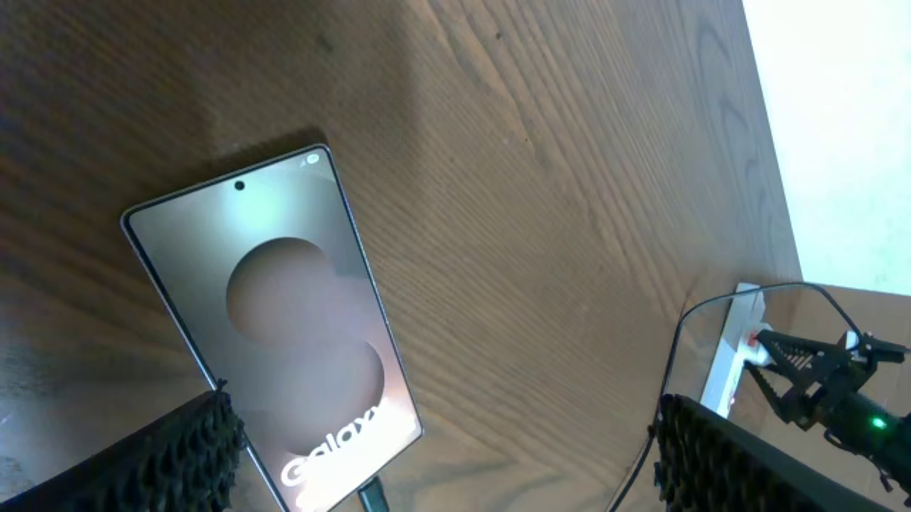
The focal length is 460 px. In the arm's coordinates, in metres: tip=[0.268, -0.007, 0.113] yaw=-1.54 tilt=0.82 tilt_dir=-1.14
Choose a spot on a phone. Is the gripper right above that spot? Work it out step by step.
Phone: pixel (248, 248)
Where the gripper would land: (246, 308)
Offset right in the image: about 0.002 m
Offset up in the image: about 0.023 m
Image right, in the arm's axes = (cos(yaw), sin(yaw)) = (cos(-1.54), sin(-1.54)) = (0.031, -1.000)
Image up, in the arm's axes = (-sin(yaw), cos(yaw)) = (1.000, 0.031)
Move = offset right * image right + offset up * image up = 0.002 * (0.031, -1.000) + 0.023 * (1.000, 0.031) = (0.023, -0.001) m
Target = tip + move = (0.268, -0.007) + (0.023, -0.001) = (0.291, -0.008) m
Distance to move = sqrt(0.023^2 + (-0.001)^2) = 0.023 m
Lined up (within 0.02 m)? 0.023 >= 0.02, so no
